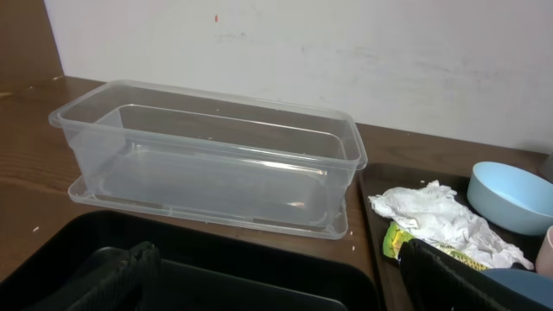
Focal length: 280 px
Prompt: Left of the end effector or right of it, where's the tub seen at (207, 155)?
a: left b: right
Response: a: left

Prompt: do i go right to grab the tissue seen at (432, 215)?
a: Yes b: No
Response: a: Yes

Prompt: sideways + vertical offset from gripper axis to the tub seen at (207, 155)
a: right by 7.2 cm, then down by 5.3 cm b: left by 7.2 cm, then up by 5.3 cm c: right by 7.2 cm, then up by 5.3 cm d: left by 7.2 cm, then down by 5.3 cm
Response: d: left by 7.2 cm, then down by 5.3 cm

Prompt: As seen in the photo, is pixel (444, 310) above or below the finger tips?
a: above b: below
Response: b: below

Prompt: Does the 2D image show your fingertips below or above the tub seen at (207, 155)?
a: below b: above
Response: a: below

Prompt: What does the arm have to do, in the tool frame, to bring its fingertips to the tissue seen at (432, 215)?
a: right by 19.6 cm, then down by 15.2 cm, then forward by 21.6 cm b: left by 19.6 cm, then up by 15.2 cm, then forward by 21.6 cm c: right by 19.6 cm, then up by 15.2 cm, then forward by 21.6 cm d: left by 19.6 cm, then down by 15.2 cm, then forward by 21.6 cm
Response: a: right by 19.6 cm, then down by 15.2 cm, then forward by 21.6 cm

